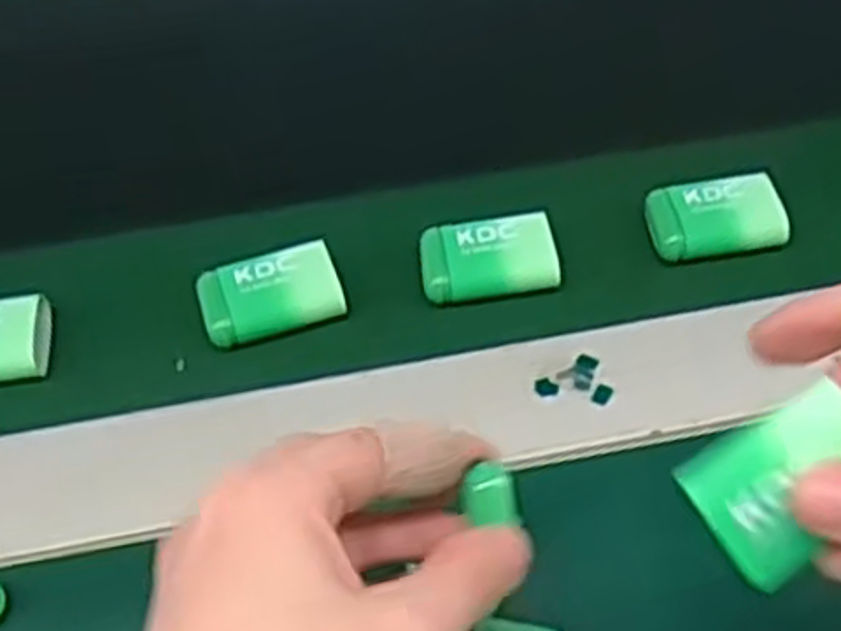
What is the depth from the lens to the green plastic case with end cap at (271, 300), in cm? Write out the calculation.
Edges: (200, 314), (338, 276)
True size across the view ≈ 5.3 cm
Size in the image = √((338 − 200)² + (314 − 276)²) = 143 px
Focal length ≈ 1120 px
Depth = focal length × true size / size in the image = 1120 × 5.3 / 143 = 41.5 cm
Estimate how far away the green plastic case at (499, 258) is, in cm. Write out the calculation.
Edges: (420, 268), (557, 249)
True size across the view ≈ 5.3 cm
Size in the image = √((557 − 420)² + (268 − 249)²) = 138 px
Depth = focal length × true size / size in the image = 1120 × 5.3 / 138 = 43.0 cm
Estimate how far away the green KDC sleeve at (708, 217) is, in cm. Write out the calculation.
Edges: (647, 229), (786, 208)
True size across the view ≈ 5.5 cm
Size in the image = √((786 − 647)² + (229 − 208)²) = 141 px
Depth = focal length × true size / size in the image = 1120 × 5.5 / 141 = 43.7 cm
